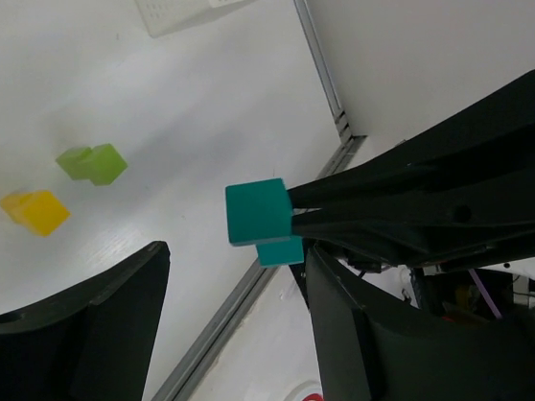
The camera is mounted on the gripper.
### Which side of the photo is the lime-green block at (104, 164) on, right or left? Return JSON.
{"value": "left"}

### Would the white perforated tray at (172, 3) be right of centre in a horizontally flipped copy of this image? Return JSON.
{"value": "yes"}

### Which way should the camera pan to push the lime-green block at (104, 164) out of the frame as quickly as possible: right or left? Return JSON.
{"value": "right"}

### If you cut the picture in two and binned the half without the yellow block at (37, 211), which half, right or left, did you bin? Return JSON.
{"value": "right"}

